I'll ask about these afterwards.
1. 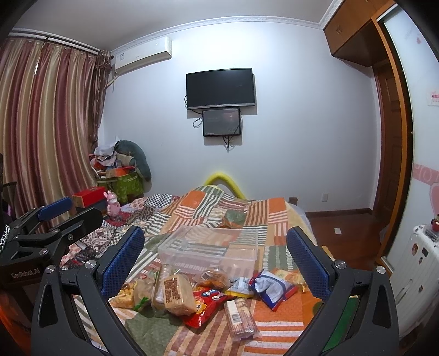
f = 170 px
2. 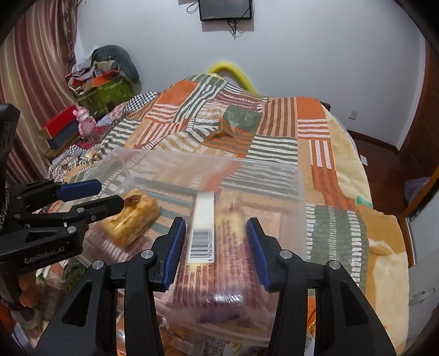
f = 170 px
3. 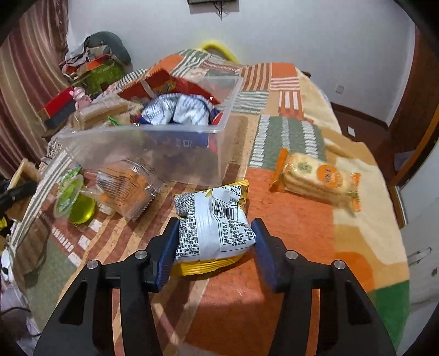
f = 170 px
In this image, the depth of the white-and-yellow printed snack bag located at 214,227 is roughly 4.1 inches.
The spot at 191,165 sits 6.1 inches from the camera.
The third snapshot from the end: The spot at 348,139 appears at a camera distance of 58.5 inches.
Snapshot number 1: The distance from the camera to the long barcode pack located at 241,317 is 8.7 inches.
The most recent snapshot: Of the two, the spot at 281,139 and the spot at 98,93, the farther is the spot at 98,93.
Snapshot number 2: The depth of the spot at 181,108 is 21.9 inches.
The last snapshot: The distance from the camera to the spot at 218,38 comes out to 41.9 inches.
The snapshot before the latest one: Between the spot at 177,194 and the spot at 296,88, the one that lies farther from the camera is the spot at 296,88.
